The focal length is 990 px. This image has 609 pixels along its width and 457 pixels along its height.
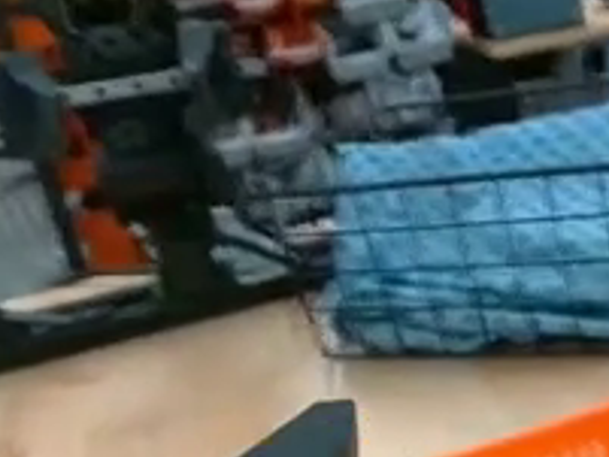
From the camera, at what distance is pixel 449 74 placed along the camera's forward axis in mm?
2504

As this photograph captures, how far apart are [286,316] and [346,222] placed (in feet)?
0.454

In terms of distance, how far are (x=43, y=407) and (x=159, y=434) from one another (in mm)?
120

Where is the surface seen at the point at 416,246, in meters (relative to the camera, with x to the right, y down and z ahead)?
(0.069, 0.011, 0.587)

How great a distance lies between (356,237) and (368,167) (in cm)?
9.4

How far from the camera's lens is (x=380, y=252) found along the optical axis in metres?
0.603

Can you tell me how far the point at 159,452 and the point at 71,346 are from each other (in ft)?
0.687

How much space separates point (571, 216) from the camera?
54.2 centimetres

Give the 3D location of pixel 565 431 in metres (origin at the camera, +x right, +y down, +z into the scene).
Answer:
(0.107, 0.083, 0.388)

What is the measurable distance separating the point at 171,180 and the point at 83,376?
15.4cm

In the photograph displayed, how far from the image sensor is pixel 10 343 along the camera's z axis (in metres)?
0.755

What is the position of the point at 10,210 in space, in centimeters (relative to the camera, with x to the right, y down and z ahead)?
(-87.7, -5.1, 310.0)

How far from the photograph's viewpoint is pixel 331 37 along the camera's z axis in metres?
2.394

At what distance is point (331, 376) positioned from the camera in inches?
24.31

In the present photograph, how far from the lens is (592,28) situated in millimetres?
2305

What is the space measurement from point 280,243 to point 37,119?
0.955 ft

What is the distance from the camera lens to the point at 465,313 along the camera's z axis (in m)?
0.580

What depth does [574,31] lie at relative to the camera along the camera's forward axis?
2314 mm
